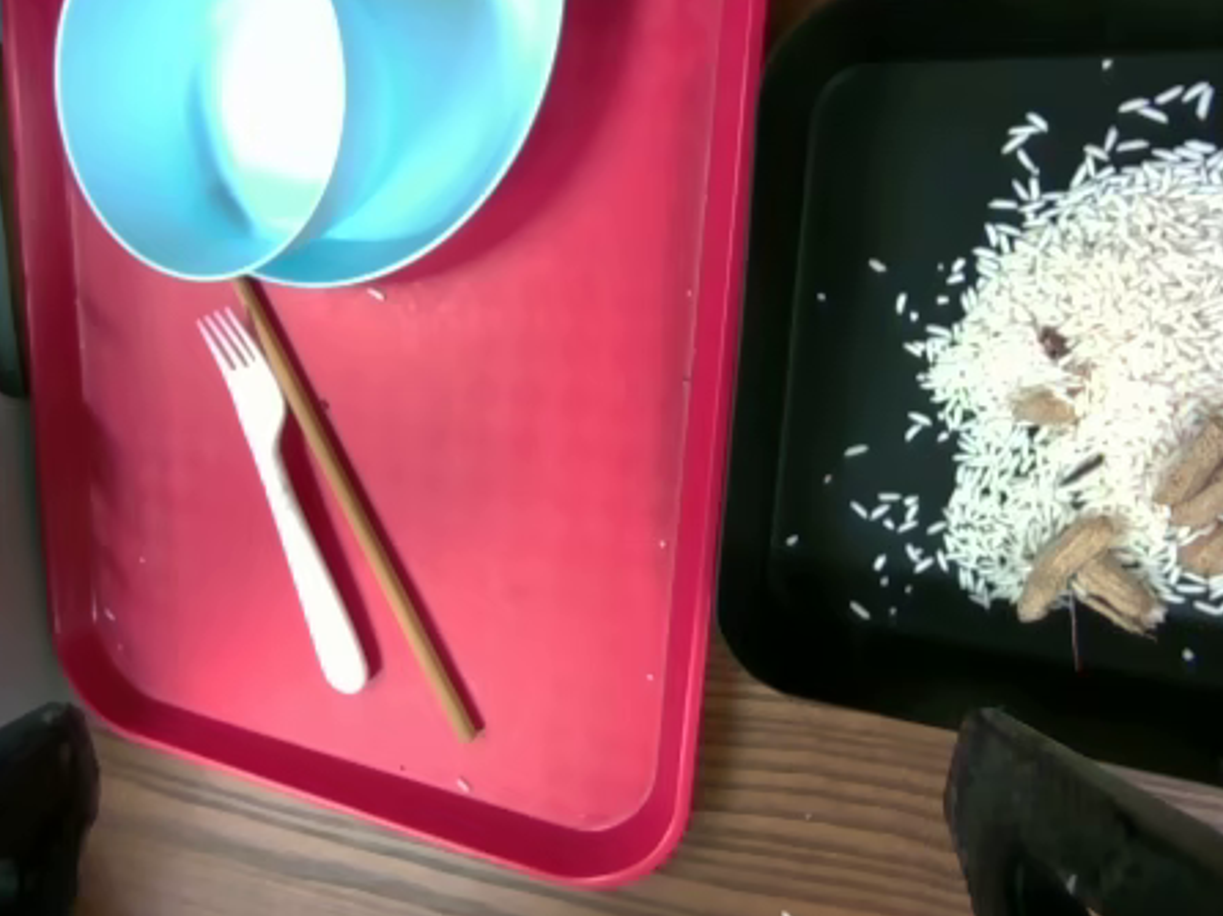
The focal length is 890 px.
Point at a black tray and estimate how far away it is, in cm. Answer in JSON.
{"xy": [922, 67], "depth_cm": 24.3}
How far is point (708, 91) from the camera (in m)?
0.268
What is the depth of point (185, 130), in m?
0.333
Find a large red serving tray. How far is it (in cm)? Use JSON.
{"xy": [519, 385], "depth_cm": 31.1}
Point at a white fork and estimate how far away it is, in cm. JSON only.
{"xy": [259, 399], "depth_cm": 34.9}
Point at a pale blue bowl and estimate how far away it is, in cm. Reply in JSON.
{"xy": [196, 53], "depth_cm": 33.1}
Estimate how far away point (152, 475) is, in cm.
38.8
